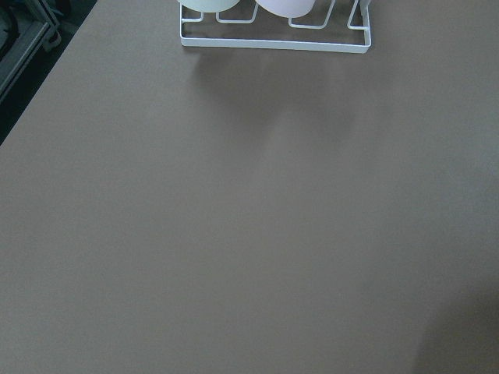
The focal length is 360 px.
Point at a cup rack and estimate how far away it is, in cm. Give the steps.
Location: (238, 33)
Edge pixels: (180, 26), (369, 26)
Size in the image = 369 − 180 = 189 px
Actual size ≈ 23.0 cm
Depth = focal length × actual size ÷ size in the image = 360 × 23.0 ÷ 189 = 43.8 cm
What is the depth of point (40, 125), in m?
0.389
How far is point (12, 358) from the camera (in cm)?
33.5
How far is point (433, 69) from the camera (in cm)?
45.2
